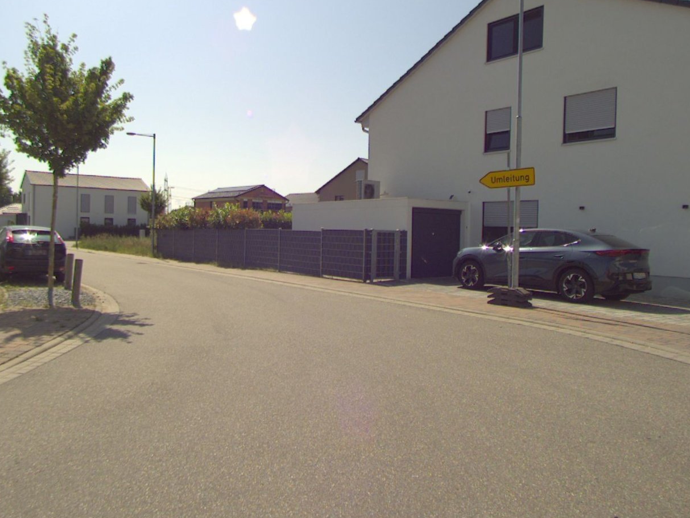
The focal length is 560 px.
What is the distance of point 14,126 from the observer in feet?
36.8

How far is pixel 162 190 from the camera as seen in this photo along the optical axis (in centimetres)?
5875

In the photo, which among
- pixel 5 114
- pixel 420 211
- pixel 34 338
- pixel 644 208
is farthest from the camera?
pixel 420 211

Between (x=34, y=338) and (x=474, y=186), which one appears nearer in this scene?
(x=34, y=338)

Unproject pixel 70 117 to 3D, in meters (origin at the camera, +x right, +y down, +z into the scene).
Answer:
(-5.66, -2.80, 10.97)

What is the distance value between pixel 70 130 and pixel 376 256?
889 cm

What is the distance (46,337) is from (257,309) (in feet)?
13.4

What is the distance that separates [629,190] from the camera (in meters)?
15.7

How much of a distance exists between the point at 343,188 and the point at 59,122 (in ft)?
180

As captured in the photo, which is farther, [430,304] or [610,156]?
[610,156]

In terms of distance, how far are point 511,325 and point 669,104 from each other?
29.1 feet

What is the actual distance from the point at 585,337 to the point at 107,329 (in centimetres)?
710

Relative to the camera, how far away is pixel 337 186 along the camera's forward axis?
65.7 metres

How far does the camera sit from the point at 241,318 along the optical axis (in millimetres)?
9735

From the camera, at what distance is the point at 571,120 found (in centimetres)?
1682

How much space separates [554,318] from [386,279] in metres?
6.99

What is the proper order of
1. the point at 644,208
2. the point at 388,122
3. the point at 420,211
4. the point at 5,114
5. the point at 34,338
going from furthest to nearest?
the point at 388,122 → the point at 420,211 → the point at 644,208 → the point at 5,114 → the point at 34,338

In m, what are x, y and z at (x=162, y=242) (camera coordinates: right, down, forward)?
(-9.62, -0.84, 28.94)

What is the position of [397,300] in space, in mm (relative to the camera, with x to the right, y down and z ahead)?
(1108, 848, 12467)

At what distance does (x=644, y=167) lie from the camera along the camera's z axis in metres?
15.4

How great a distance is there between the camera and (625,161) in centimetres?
1573

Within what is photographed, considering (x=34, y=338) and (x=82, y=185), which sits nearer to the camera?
(x=34, y=338)

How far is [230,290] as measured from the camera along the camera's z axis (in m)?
13.8
